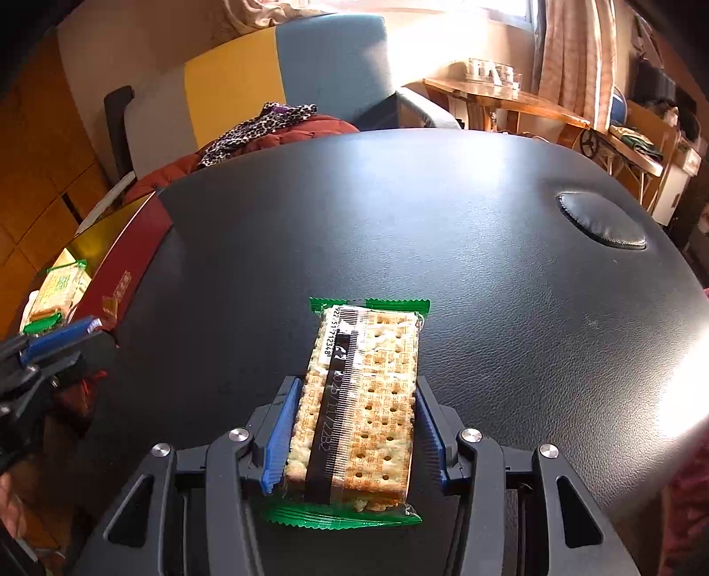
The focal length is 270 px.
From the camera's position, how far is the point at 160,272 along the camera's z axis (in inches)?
9.09

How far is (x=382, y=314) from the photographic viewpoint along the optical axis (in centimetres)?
13.2

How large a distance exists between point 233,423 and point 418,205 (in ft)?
0.753

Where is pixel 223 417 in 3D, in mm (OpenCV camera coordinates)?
(-76, 62, 136)

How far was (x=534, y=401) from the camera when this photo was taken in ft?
0.393

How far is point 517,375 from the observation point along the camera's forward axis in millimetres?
131

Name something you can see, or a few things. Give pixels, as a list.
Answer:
- red box (120,262)

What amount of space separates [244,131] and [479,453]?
77.8 cm

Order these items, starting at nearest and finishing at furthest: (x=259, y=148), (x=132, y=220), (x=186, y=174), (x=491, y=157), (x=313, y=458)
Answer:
1. (x=313, y=458)
2. (x=132, y=220)
3. (x=491, y=157)
4. (x=259, y=148)
5. (x=186, y=174)

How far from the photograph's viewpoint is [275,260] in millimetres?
211

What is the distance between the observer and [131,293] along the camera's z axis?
21.0 cm

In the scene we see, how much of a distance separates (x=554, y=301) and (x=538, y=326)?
3.0 centimetres

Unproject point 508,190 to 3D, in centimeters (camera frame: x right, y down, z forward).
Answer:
(17.2, -13.3, 24.6)

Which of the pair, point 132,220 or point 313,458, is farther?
point 132,220

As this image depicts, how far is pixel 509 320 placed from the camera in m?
0.153

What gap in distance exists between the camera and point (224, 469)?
0.200ft

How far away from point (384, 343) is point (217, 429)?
107 mm

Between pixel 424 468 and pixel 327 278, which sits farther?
pixel 327 278
